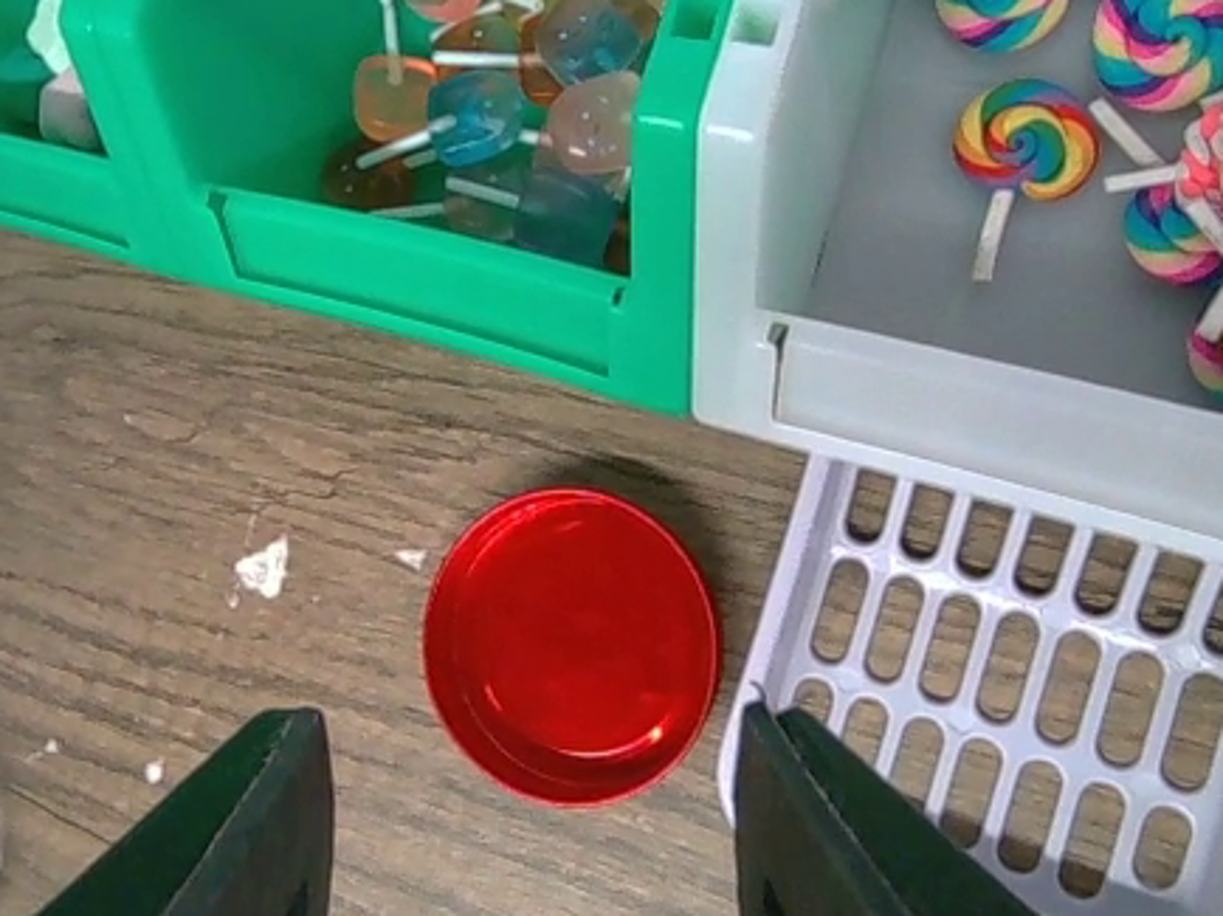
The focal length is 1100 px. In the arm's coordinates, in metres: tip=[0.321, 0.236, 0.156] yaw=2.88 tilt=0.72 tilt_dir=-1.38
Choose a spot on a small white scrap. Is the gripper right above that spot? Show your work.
Small white scrap: pixel (266, 567)
Spot straight below the gripper: (762, 681)
Error right in the image: about -0.124 m
Error up in the image: about 0.023 m
Image right, in the arm's axes = (cos(yaw), sin(yaw)) = (cos(2.88), sin(2.88)) = (-0.966, 0.259)
Image up, in the arm's axes = (-sin(yaw), cos(yaw)) = (-0.259, -0.966)
Move = error right * image right + error up * image up = -0.124 * (-0.966, 0.259) + 0.023 * (-0.259, -0.966) = (0.114, -0.054) m
New position = tip + move = (0.321, 0.236) + (0.114, -0.054) = (0.435, 0.182) m
Distance to move = sqrt(0.114^2 + (-0.054)^2) = 0.126 m
Lined up (within 0.02 m)? 0.126 >= 0.02, so no
